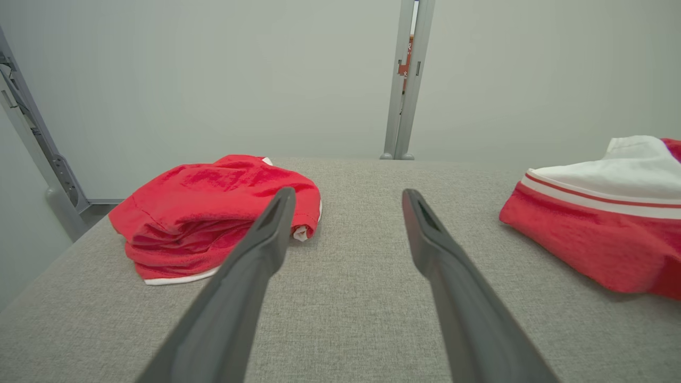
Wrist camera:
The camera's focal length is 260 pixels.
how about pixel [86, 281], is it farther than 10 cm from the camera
yes
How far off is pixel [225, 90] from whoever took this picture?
67 cm
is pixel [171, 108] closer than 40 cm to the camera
no
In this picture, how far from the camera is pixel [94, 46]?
60 cm
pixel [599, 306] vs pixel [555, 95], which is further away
pixel [555, 95]
